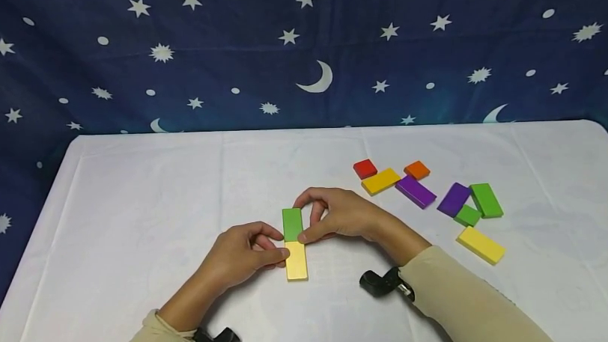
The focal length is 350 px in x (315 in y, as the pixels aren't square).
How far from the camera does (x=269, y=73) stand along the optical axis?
55.2cm

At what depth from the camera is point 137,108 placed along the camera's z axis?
60.1 centimetres

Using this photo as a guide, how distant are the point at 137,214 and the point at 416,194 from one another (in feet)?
1.509

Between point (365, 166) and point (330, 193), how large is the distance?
4.52 inches

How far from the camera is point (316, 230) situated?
516 mm

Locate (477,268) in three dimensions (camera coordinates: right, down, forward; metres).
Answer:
(0.251, 0.157, 0.530)

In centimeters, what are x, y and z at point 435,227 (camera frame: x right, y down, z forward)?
(20.4, 9.8, 56.4)

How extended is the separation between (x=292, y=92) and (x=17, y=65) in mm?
428

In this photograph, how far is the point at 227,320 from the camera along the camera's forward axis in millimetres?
481

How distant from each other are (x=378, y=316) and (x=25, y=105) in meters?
0.668

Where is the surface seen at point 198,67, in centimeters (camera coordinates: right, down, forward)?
(-16.7, -18.1, 53.7)

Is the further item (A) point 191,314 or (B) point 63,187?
(B) point 63,187

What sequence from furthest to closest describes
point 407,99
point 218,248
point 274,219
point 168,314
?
1. point 407,99
2. point 274,219
3. point 218,248
4. point 168,314

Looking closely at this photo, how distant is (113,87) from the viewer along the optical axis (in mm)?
550

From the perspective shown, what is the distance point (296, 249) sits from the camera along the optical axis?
20.58 inches

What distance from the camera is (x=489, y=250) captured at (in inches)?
21.28

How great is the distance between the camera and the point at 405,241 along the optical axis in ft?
1.490

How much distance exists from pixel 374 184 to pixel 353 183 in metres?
0.034

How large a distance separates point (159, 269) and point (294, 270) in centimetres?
20.1

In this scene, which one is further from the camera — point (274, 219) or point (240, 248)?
point (274, 219)

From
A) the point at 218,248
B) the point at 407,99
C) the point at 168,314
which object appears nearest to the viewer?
the point at 168,314

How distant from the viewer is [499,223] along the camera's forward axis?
0.566m

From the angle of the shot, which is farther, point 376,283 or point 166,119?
point 166,119
